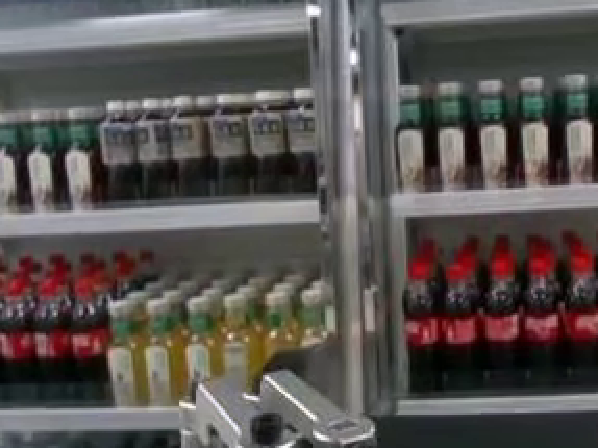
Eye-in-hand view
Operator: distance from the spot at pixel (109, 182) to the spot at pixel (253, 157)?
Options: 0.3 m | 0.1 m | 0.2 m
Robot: 0.3 m
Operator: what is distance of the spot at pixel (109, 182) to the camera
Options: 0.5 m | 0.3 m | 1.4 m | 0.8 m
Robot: 1.4 m
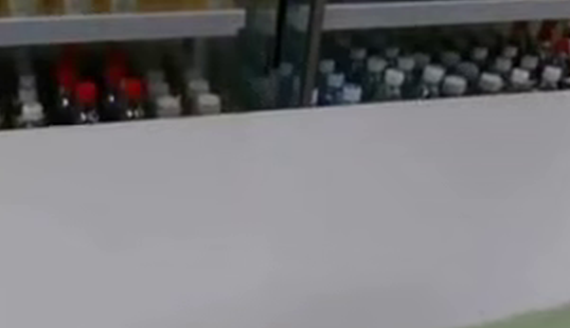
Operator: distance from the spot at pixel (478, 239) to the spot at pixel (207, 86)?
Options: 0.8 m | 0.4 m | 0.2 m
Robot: 0.8 m
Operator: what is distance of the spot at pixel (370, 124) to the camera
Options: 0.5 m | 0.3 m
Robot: 0.5 m
